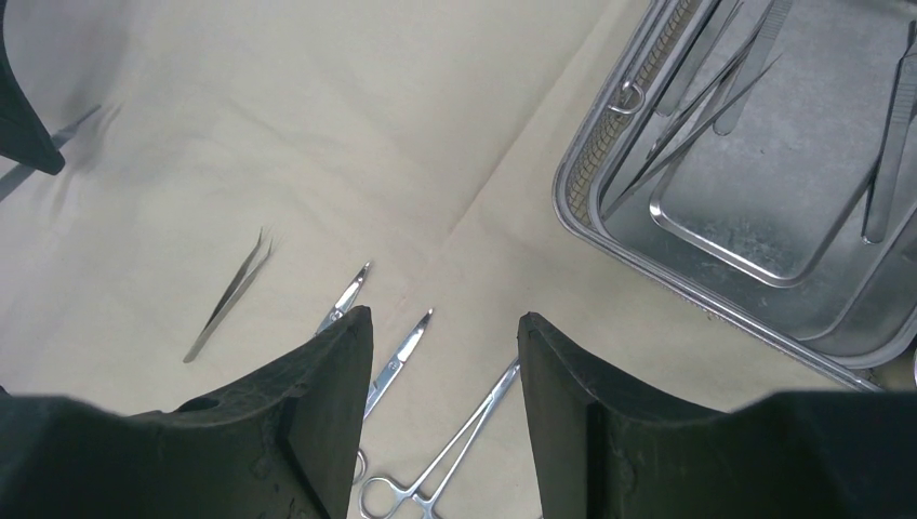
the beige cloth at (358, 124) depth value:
33.4 centimetres.
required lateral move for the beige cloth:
Left.
